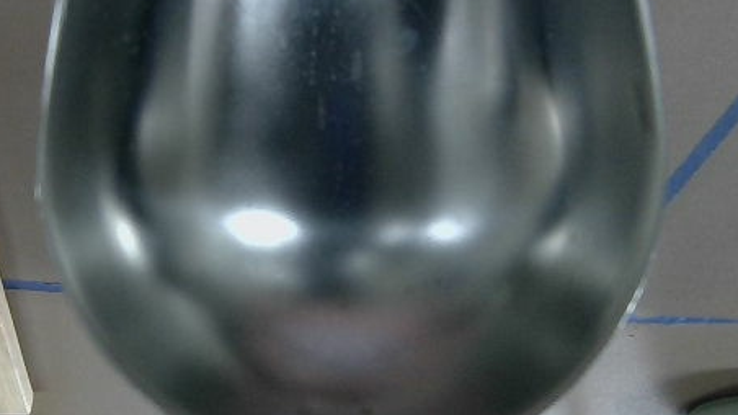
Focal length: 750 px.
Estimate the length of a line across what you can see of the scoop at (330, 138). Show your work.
Actual size ≈ 8.9 cm
Opposite edges: (43, 138), (658, 138)
Size in the image = 658 − 43 = 615 px
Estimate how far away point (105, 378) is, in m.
0.526
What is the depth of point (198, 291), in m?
0.102
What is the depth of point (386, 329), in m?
0.099
